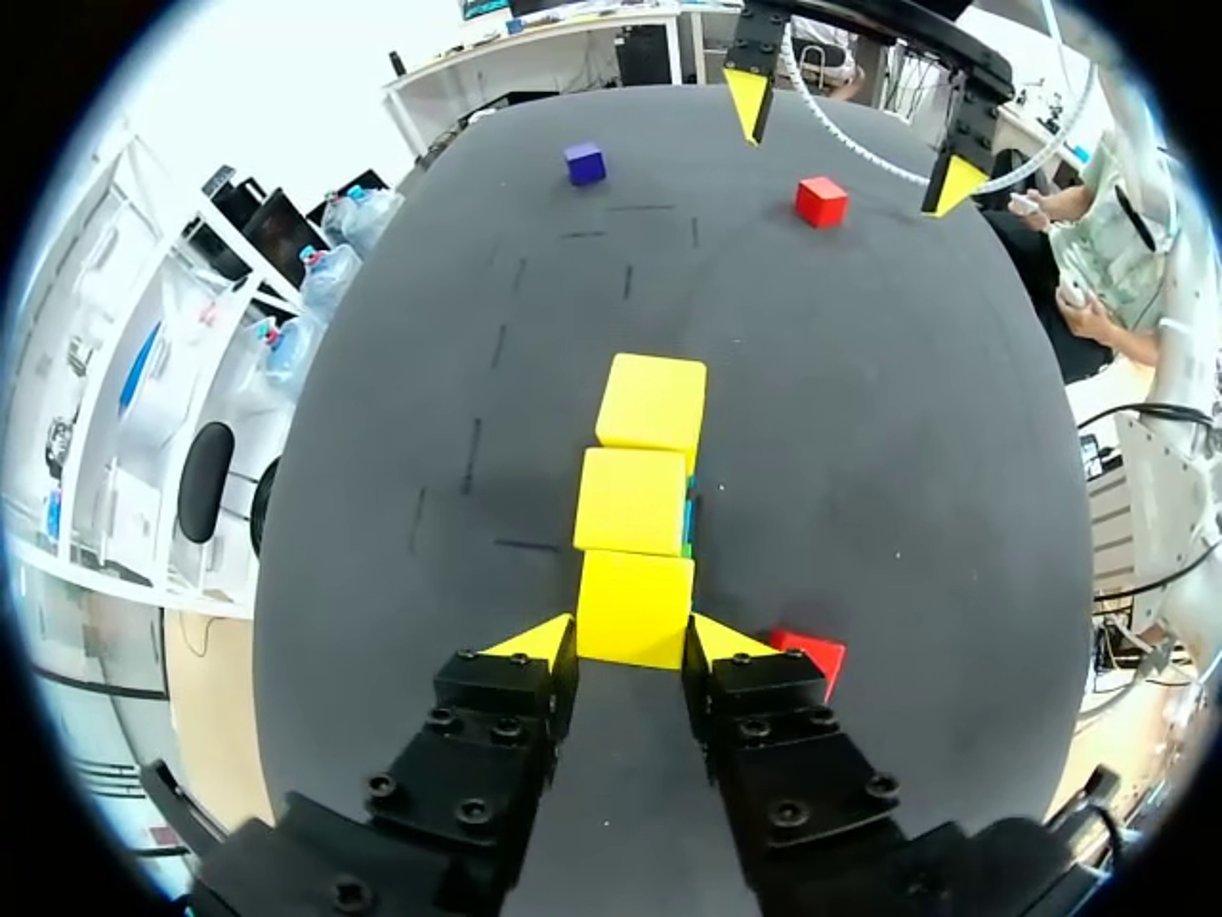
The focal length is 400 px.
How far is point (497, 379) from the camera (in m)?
0.242
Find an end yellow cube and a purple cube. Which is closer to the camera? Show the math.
End yellow cube: at (634, 608), depth ≈ 10.6 cm
Purple cube: at (587, 167), depth ≈ 28.8 cm
Comparison: 10.6 < 28.8
Closer to the camera: end yellow cube
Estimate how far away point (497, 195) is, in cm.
31.9
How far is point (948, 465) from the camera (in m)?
0.185
